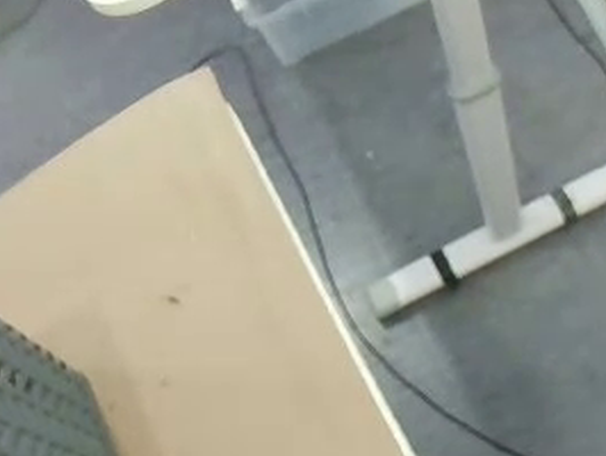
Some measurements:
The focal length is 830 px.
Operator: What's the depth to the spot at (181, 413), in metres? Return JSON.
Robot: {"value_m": 0.45}
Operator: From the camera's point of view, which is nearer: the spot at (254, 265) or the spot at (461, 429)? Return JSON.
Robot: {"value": "spot at (254, 265)"}
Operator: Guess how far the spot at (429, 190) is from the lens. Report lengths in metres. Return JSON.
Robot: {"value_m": 1.52}
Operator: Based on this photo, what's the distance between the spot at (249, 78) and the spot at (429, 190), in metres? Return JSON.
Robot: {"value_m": 0.51}
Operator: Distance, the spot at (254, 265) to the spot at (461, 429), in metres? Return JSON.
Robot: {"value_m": 0.91}
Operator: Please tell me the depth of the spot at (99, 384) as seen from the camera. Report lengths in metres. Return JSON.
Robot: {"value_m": 0.47}
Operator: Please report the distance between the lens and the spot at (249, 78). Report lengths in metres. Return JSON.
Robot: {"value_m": 1.78}
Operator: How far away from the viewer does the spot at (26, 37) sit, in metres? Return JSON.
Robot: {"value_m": 2.10}
